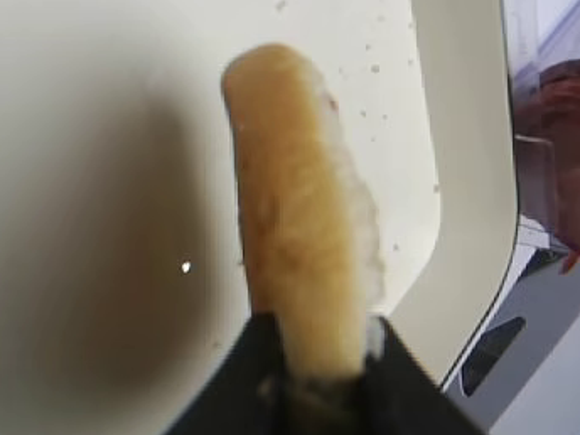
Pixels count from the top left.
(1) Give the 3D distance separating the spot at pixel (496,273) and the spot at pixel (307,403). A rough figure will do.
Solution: 19cm
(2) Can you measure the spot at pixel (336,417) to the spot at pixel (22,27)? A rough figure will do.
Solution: 8cm
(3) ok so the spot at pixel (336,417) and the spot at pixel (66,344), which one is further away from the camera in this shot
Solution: the spot at pixel (66,344)
